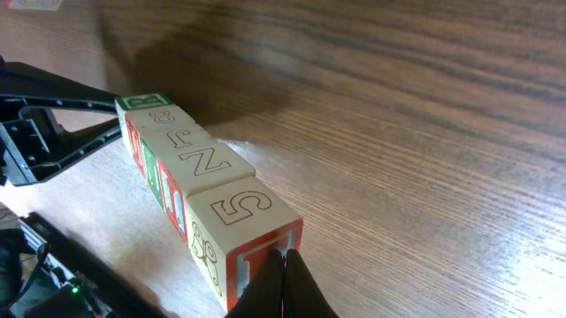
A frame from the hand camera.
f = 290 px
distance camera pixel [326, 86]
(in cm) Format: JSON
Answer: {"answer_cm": 13.5}
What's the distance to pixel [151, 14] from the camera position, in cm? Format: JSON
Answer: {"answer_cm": 17.8}
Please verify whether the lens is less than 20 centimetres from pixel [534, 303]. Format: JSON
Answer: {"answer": true}
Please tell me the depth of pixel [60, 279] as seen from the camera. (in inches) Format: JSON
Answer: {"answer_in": 16.1}
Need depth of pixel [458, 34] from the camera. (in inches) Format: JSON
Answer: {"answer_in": 4.0}
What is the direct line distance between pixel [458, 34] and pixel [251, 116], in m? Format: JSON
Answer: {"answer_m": 0.104}
